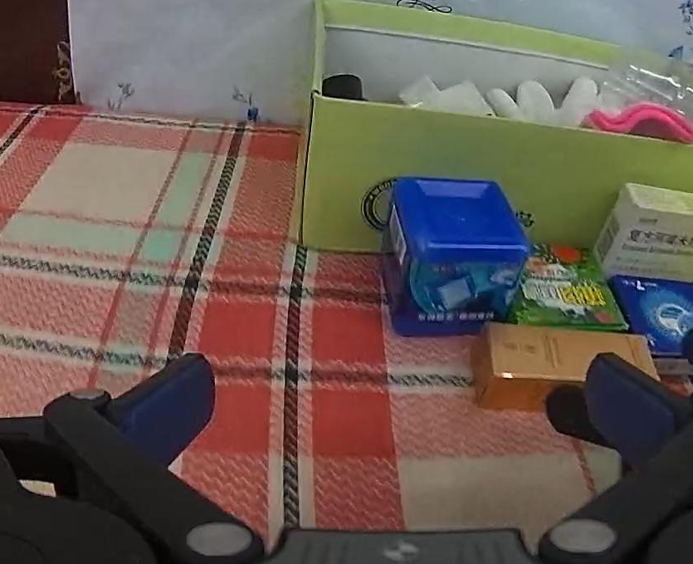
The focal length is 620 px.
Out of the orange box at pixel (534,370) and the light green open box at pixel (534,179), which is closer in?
the orange box

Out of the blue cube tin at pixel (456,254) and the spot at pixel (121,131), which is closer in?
the blue cube tin at pixel (456,254)

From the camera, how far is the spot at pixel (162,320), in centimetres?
27.7 centimetres

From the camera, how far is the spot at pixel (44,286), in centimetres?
27.9 centimetres

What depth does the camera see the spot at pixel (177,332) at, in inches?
10.8 inches

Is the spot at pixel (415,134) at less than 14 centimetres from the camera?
no

